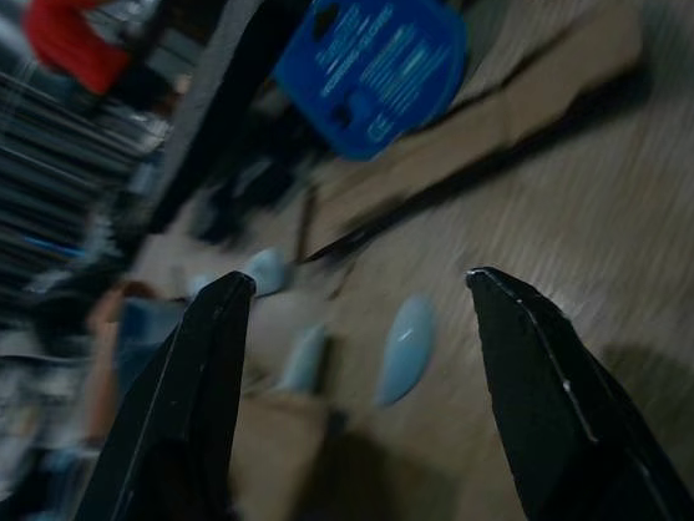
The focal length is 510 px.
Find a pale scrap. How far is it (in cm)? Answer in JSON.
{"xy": [405, 348], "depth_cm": 15.8}
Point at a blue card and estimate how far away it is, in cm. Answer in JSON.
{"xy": [374, 47], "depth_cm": 20.3}
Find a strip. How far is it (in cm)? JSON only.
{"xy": [511, 115], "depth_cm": 15.1}
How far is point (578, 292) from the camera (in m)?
0.124
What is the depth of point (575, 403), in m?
0.069
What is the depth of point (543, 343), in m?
0.078
